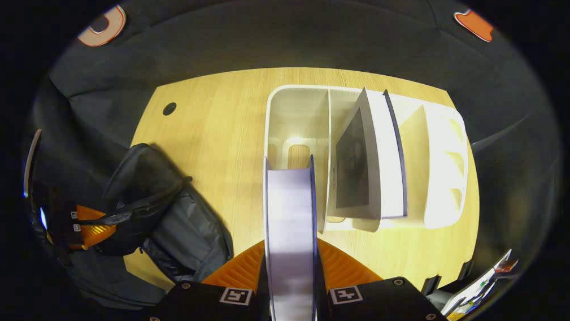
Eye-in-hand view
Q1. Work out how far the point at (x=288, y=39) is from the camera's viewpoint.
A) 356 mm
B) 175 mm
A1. A)

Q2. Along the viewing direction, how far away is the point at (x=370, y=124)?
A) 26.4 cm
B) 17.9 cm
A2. B)

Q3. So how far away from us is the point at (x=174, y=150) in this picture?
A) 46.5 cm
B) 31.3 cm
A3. A)

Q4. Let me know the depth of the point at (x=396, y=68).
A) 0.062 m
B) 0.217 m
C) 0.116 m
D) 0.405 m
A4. D)

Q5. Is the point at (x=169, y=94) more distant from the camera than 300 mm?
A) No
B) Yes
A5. B)

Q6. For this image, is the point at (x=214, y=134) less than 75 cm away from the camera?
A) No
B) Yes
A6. B)

